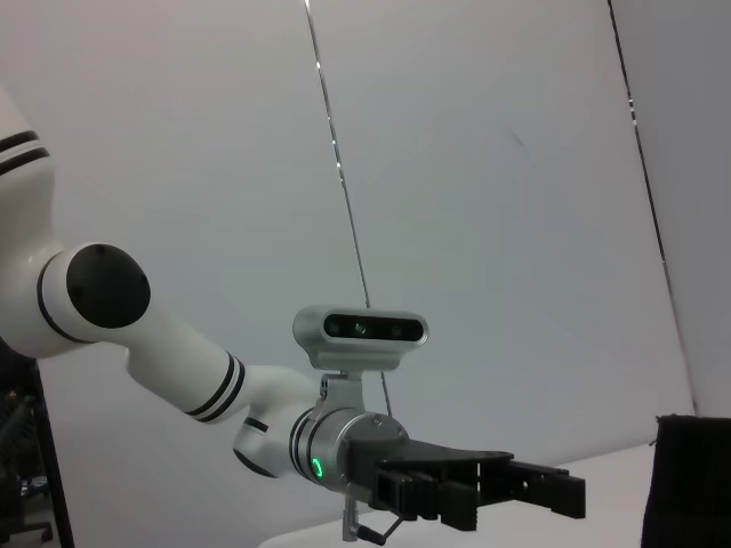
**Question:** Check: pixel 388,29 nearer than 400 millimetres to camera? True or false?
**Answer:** false

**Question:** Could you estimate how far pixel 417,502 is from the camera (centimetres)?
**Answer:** Somewhere near 41.9 centimetres.

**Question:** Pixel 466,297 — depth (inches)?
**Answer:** Its depth is about 35.3 inches.

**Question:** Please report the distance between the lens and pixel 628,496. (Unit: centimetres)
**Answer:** Looks like 83.1 centimetres.

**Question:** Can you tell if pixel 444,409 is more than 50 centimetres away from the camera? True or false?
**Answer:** true

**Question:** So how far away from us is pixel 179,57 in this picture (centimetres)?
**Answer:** Somewhere near 83.4 centimetres.

